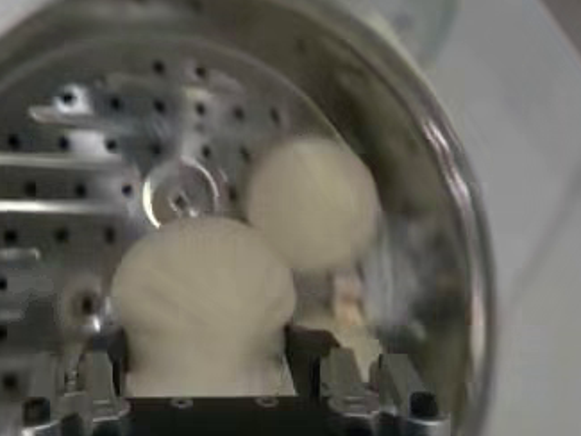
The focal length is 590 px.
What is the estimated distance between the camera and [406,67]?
0.997 feet

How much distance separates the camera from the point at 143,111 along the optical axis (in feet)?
1.002

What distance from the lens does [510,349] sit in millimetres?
627

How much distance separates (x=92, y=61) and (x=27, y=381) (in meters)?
0.163

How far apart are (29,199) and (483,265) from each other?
0.790 ft

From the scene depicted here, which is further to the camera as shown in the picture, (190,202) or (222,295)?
(190,202)

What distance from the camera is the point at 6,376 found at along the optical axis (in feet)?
0.853

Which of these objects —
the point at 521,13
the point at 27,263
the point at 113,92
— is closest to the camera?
the point at 27,263

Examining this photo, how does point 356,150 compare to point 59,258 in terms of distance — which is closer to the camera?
point 59,258

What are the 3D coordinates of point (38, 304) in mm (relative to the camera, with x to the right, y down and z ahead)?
(-122, 42, 270)

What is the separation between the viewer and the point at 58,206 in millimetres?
278

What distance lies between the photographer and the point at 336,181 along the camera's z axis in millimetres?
324

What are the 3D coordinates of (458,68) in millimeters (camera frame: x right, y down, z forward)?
(170, -155, 647)

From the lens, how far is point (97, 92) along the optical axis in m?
0.292

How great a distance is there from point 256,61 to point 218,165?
62mm

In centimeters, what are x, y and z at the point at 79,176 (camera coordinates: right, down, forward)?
(-10.7, -2.1, 28.5)

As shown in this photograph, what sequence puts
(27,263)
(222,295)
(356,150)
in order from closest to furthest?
1. (222,295)
2. (27,263)
3. (356,150)

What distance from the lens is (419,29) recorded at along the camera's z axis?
24.44 inches

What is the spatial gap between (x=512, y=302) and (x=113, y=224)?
1.609ft

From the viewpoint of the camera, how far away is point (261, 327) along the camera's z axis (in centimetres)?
23.2

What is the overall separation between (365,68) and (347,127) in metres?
0.052

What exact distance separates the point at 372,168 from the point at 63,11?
0.654 ft

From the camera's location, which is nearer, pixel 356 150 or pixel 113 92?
pixel 113 92
